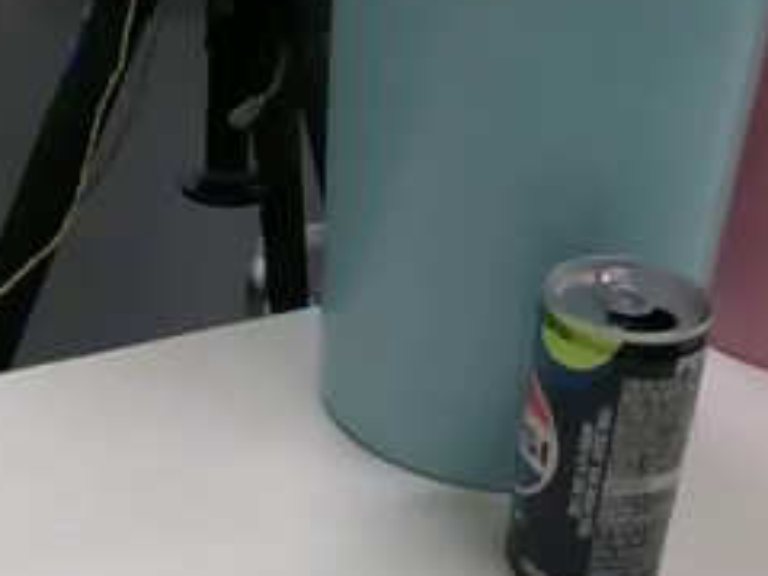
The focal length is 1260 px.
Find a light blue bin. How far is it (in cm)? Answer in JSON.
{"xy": [510, 40], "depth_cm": 38.1}
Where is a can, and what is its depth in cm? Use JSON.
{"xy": [616, 366], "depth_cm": 36.4}
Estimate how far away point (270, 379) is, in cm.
52.2
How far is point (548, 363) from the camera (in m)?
0.38
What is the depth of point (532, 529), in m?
0.40
